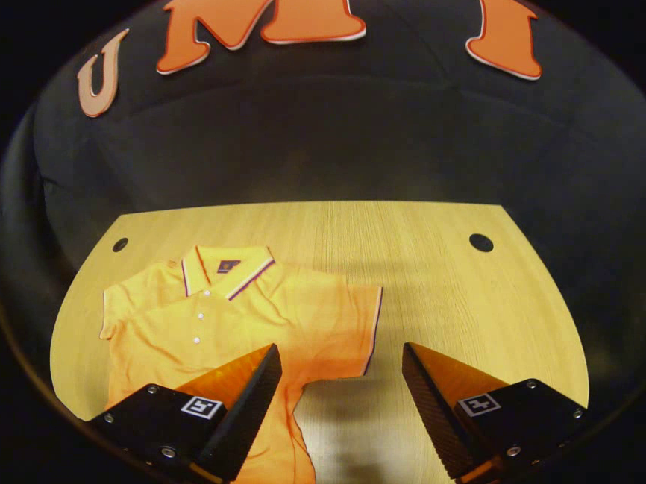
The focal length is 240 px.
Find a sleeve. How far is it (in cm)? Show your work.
Pixel: (337, 309)
Edges: (299, 327), (378, 318)
Apparent size = √((378 − 299)² + (327 − 318)²) = 80 px
Actual size ≈ 10.3 cm
Distance from the camera = focal length × actual size ÷ apparent size = 240 × 10.3 ÷ 80 = 30.9 cm
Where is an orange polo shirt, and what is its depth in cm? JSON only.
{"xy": [214, 303], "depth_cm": 30.7}
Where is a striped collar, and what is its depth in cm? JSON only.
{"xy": [221, 268], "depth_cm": 37.0}
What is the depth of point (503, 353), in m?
0.233
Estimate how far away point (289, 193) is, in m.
0.485
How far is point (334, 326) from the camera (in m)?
0.291
